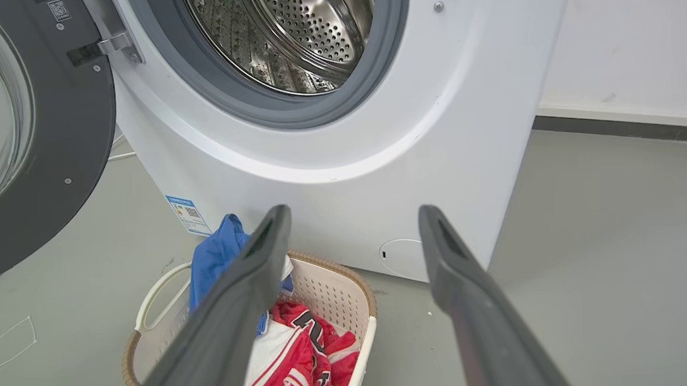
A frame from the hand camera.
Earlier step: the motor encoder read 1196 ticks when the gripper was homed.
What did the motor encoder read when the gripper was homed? 1196 ticks
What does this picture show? A gripper's two dark fingers reach toward a basket of clothes on a grey floor, in front of a white front-loading washing machine with its door open.
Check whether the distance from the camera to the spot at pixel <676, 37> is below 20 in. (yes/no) no
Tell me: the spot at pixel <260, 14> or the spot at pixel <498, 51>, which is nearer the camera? spot at pixel <498, 51>
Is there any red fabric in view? Yes, there is some red fabric in view.
